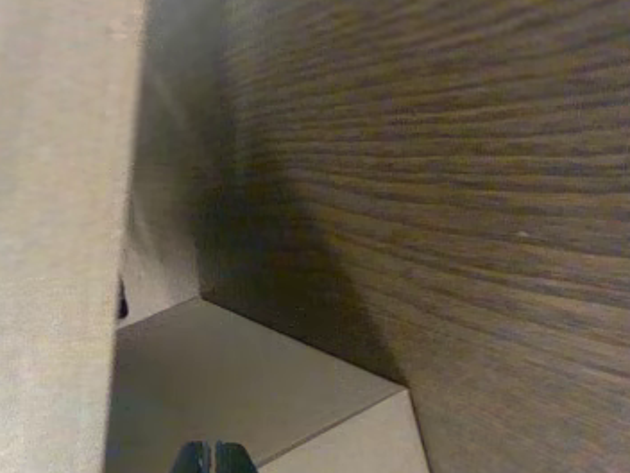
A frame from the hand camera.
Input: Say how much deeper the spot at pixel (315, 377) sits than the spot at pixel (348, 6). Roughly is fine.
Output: About 5 centimeters
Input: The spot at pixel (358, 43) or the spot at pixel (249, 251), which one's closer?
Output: The spot at pixel (358, 43)
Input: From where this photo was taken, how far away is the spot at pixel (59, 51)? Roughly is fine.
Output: About 11 centimeters
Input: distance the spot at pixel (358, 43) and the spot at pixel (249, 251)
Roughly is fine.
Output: About 12 centimeters
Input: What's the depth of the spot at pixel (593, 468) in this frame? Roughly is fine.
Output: About 13 centimeters
